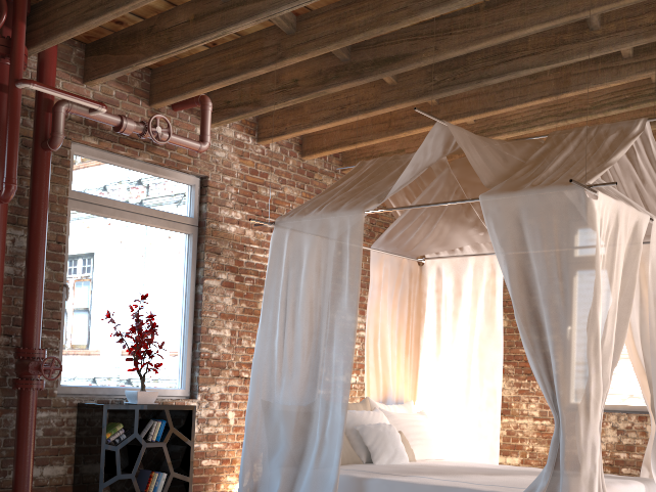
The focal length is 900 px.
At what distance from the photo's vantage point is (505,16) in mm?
5805

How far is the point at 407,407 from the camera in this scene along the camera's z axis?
7.11 metres

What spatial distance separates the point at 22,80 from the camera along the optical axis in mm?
5588

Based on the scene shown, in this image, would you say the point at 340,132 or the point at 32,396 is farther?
the point at 340,132

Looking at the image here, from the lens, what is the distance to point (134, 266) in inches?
272

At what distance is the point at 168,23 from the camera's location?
6.05 metres

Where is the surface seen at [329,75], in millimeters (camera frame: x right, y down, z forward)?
(7, -1221, 6686)

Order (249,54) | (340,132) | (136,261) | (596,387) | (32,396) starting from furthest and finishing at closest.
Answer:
(340,132) > (136,261) > (249,54) > (32,396) > (596,387)

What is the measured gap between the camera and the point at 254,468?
5.77 m

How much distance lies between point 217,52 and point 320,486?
10.4ft

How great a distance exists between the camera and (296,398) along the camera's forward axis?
5657 millimetres

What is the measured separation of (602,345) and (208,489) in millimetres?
3706

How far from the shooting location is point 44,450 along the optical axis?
6065 millimetres

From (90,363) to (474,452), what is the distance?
300cm

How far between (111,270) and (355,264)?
213 cm

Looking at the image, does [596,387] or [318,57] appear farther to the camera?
[318,57]

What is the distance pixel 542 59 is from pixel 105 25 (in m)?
2.96

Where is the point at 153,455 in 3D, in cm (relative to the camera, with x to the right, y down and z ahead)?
(-128, 154, 656)

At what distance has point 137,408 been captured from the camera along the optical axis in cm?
632

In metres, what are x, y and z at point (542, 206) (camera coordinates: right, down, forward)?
(1.14, -0.21, 4.82)

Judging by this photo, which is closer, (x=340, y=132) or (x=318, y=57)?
(x=318, y=57)

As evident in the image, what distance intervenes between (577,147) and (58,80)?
353 cm

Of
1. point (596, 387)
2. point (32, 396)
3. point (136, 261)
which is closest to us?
point (596, 387)
